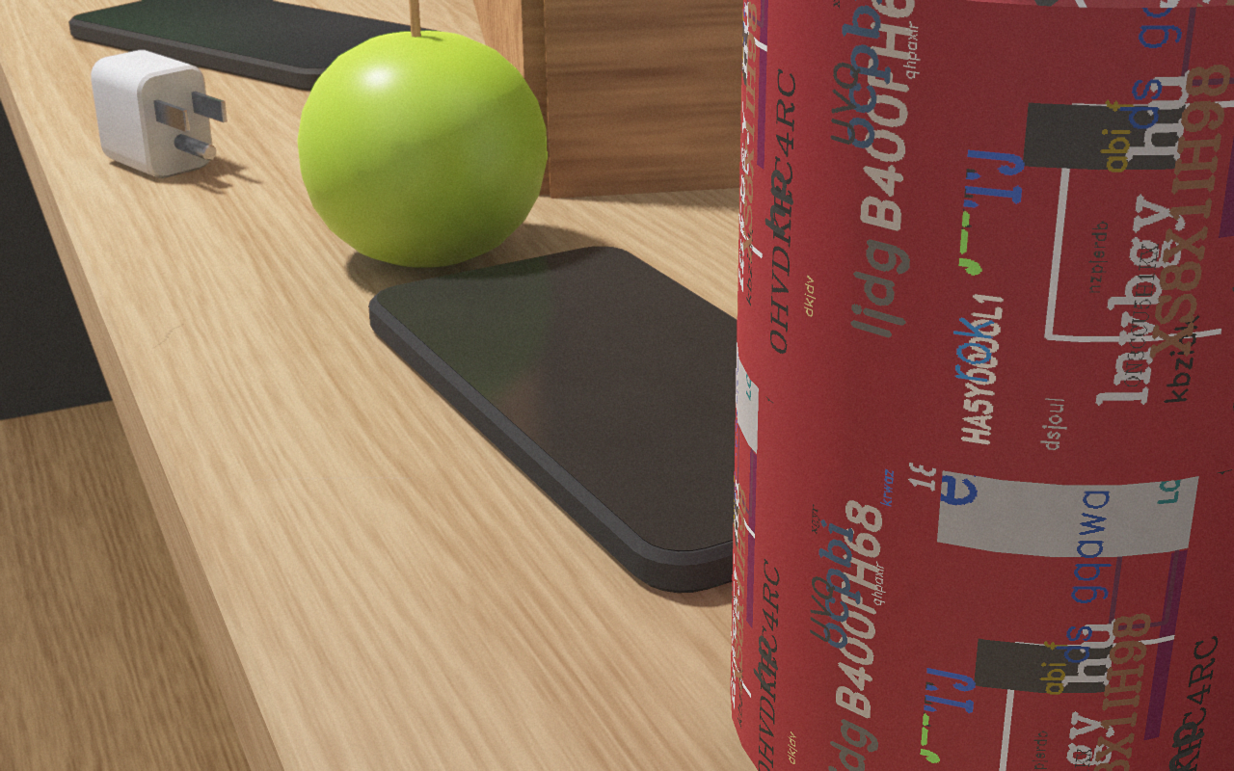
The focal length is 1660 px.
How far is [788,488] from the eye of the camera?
0.687 feet

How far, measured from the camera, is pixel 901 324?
18.7 cm

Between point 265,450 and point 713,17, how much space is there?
0.20m

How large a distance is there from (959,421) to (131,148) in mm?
370

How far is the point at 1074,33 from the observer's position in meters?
0.17

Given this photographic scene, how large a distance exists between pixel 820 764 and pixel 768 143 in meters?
0.08

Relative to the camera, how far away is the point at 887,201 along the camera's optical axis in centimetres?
18.2

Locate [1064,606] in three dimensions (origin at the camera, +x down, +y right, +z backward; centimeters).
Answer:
(2.6, 5.2, -19.4)

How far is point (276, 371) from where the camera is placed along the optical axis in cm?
37.3

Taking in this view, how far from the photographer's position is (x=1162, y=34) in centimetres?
16.6

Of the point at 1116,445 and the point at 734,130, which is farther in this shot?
the point at 734,130

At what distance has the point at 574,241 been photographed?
0.45 metres

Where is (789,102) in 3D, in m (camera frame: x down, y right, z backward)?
(-0.032, 0.020, -0.190)

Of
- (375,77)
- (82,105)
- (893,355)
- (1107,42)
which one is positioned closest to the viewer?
(1107,42)

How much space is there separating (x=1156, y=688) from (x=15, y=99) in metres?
0.50

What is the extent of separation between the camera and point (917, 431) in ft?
0.63

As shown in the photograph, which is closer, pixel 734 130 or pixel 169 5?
pixel 734 130
